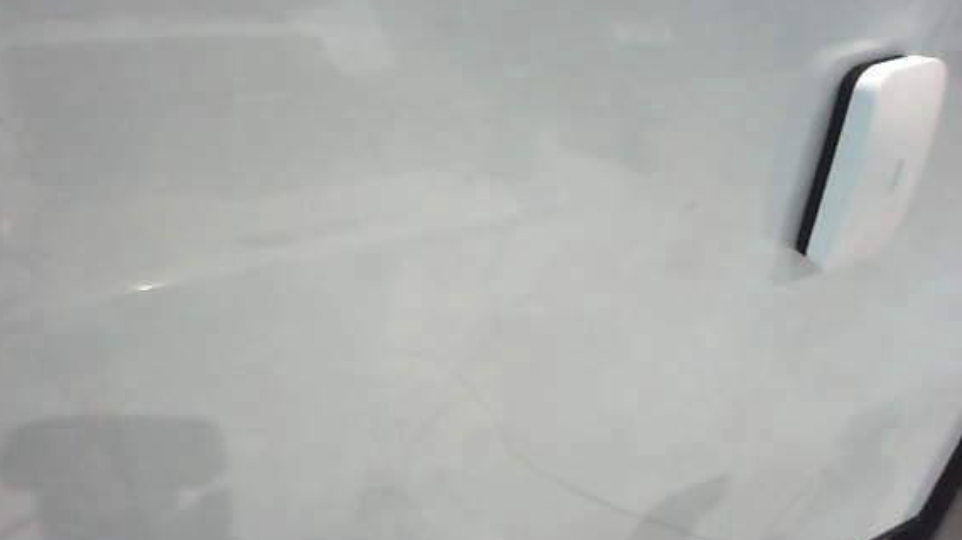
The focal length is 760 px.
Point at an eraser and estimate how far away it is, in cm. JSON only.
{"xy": [878, 161], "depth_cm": 45.8}
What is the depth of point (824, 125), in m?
0.424
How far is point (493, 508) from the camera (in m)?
0.448
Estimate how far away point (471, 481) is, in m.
0.427
